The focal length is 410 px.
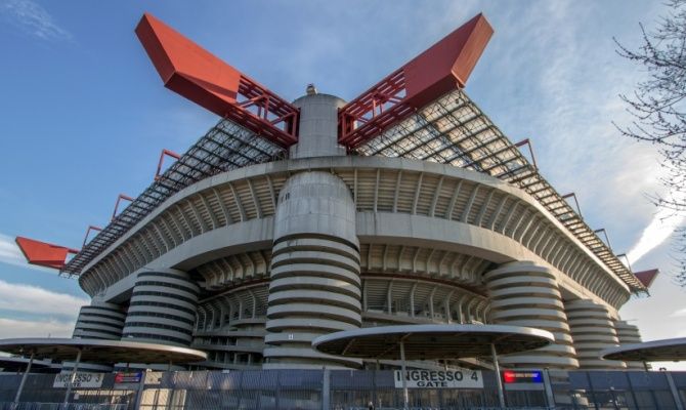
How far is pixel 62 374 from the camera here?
23797 millimetres

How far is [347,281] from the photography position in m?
35.2

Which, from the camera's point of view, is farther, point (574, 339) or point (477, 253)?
point (574, 339)

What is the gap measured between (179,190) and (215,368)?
21.9 meters

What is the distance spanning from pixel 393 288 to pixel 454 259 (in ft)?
22.9

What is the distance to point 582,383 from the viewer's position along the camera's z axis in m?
20.6

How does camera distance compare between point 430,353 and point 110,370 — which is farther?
point 110,370

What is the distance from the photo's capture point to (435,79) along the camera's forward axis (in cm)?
3328

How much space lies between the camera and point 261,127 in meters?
40.1

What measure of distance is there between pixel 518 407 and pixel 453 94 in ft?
82.9

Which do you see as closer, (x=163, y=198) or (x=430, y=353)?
(x=430, y=353)

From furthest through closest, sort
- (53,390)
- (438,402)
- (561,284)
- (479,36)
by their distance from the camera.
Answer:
(561,284), (479,36), (53,390), (438,402)

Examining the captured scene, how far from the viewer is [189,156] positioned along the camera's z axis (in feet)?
147

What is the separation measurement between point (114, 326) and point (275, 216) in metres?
39.5

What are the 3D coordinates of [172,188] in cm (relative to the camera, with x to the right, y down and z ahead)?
(-2108, -209, 5088)

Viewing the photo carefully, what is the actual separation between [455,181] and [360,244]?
11.0 meters

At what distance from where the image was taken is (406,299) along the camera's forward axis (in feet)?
145

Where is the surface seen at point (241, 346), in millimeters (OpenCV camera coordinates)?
(-11242, 15648, 45406)

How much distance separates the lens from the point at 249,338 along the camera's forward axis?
46.0m

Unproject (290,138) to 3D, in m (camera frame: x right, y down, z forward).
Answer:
(-5.46, -6.84, 42.62)

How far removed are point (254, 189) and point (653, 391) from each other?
33.5 meters

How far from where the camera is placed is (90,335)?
59031 mm

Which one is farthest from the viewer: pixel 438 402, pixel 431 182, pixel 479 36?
pixel 431 182
